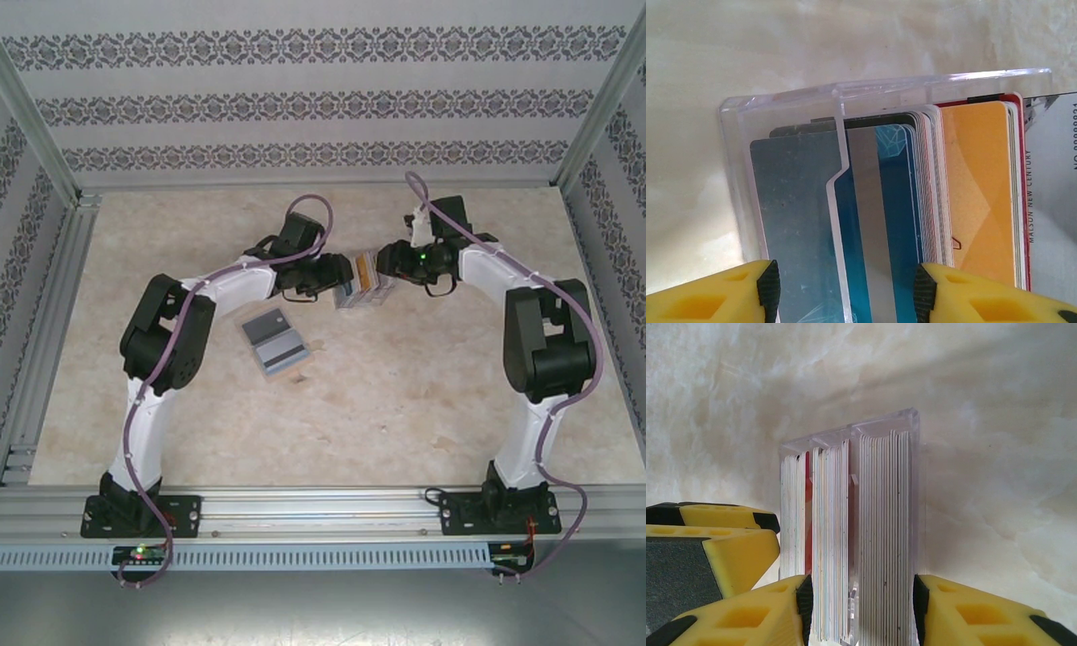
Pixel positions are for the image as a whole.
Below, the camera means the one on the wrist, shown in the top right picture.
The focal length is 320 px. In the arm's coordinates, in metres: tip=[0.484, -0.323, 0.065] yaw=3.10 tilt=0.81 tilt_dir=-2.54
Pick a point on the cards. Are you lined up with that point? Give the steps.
Cards: at (979, 192)
Where the gripper would land if it went straight down: (830, 269)
Offset right in the picture ~ 0.042 m
Offset up in the picture ~ 0.024 m
Picture right, in the arm's axes = (cos(yaw), sin(yaw)) = (cos(3.10), sin(3.10)) = (-0.999, 0.042)
Picture up, in the arm's axes = (-sin(yaw), cos(yaw)) = (-0.042, -0.999)
Move = offset right * picture right + offset up * picture up = 0.042 * (-0.999, 0.042) + 0.024 * (-0.042, -0.999) = (-0.043, -0.022) m
New position = tip + move = (0.484, -0.323) + (-0.043, -0.022) = (0.441, -0.345) m
Length of the move = sqrt((-0.043)**2 + (-0.022)**2) = 0.048 m
Lined up (within 0.02 m)? 0.048 >= 0.02, so no
